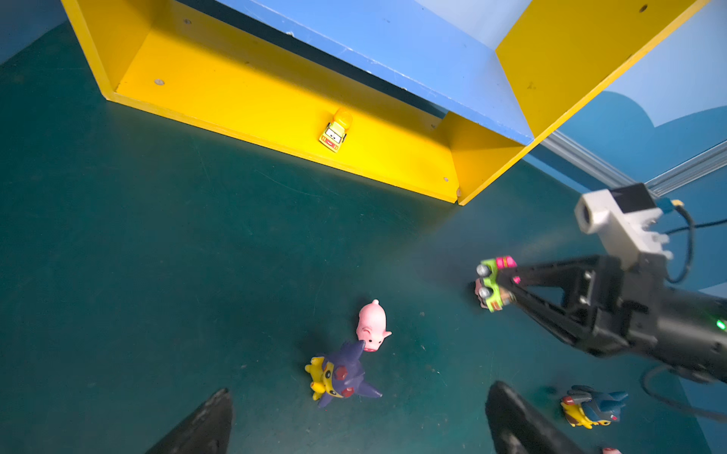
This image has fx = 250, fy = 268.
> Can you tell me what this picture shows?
A black robot arm with a gripper holds a small colourful toy over a dark green surface, with other little figurines scattered around and a yellow and blue shelf behind.
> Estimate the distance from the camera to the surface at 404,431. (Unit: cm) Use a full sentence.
The estimated depth of the surface at 404,431 from the camera is 25.7 centimetres.
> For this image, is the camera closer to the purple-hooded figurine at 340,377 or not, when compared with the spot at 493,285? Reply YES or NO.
YES
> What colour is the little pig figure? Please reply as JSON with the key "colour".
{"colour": "pink"}
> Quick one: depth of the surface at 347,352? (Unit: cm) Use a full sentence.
As far as I can tell, the surface at 347,352 is 21.2 centimetres from the camera.
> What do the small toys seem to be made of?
Plastic or rubber
